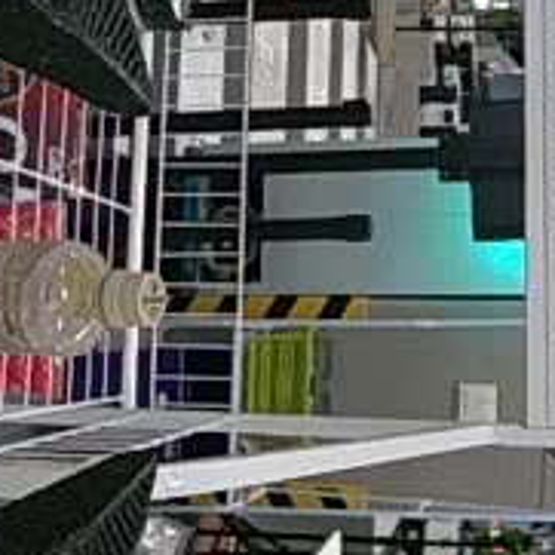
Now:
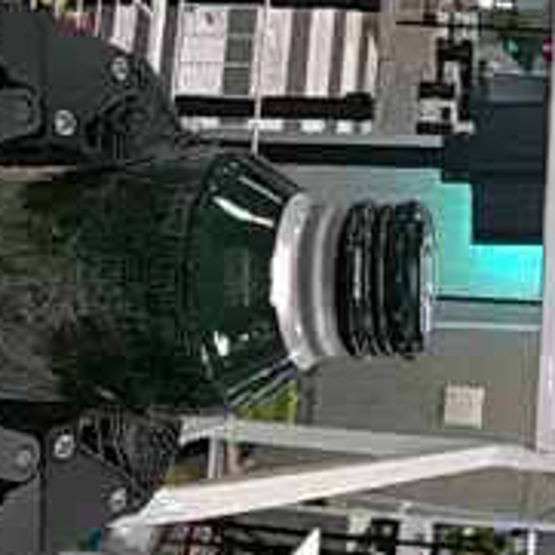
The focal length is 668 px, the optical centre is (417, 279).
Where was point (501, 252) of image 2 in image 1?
[504, 248]
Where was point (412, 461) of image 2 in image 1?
[408, 440]
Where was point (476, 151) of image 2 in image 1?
[477, 150]
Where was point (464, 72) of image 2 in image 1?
[464, 74]
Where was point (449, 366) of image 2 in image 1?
[461, 365]
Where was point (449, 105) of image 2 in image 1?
[451, 108]
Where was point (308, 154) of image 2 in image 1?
[307, 163]
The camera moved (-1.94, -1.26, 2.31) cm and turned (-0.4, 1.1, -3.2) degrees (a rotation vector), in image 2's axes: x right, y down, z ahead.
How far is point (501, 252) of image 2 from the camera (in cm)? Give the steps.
In image 1: (504, 248)
Lens distortion: small
Without the rotation = (504, 248) rotated by (0.4, -1.1, 3.2) degrees = (493, 248)
Disparity in x = 493 - 501 = -8 px, too small to triangulate
Estimated depth: about 224.5 cm
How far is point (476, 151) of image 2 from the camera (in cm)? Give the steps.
In image 1: (477, 150)
Lens distortion: small
Without the rotation = (477, 150) rotated by (0.4, -1.1, 3.2) degrees = (471, 149)
Disparity in x = 471 - 476 = -5 px, too small to triangulate
Estimated depth: about 146.2 cm
